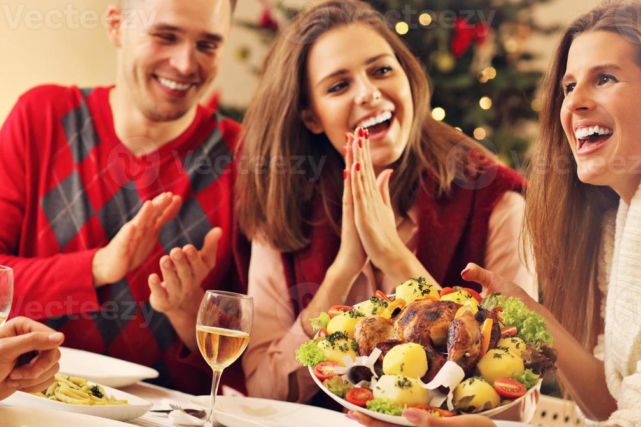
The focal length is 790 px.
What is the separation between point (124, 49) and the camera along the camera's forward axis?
231 centimetres

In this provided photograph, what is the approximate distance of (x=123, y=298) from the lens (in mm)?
2128

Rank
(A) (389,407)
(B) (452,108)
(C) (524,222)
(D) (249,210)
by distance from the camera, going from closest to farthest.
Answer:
1. (A) (389,407)
2. (C) (524,222)
3. (D) (249,210)
4. (B) (452,108)

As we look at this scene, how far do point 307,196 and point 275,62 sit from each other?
0.38m

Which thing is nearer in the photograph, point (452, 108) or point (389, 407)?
point (389, 407)

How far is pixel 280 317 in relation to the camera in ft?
6.56

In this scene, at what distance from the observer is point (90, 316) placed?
2125 millimetres

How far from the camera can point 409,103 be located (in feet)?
6.71

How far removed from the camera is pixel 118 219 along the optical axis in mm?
2223

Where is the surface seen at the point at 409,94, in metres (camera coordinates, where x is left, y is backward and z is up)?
(-0.23, -2.06, 0.31)

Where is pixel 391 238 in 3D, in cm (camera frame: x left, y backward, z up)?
(-17, -186, -6)

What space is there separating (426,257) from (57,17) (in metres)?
2.64

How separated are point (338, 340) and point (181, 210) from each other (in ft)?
3.79

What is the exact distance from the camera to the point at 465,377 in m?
1.07

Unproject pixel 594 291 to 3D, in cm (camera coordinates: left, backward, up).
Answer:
(-58, -168, -17)

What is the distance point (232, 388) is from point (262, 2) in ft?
8.12

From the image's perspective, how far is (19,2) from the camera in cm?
371

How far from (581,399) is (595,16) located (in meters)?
0.78

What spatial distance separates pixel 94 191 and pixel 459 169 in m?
1.01

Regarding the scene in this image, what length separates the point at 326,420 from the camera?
135 centimetres

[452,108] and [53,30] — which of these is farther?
[53,30]

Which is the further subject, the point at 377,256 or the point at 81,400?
the point at 377,256

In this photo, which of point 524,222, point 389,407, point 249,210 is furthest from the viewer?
point 249,210
